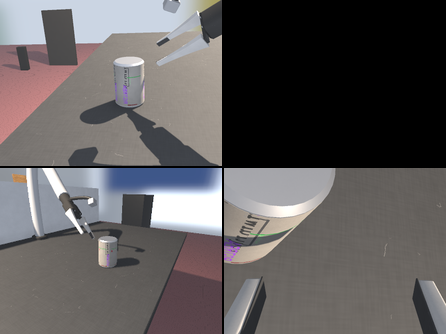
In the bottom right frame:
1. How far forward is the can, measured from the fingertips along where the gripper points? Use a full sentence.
For the fingertips to be even with the can, the arm must advance 2.9 cm.
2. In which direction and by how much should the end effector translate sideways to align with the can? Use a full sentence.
Taken left-right from the claw, the can is located 4.0 cm to the left.
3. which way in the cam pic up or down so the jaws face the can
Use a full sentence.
In the wrist camera image, pointing straight at the can requires the gripper to move up.
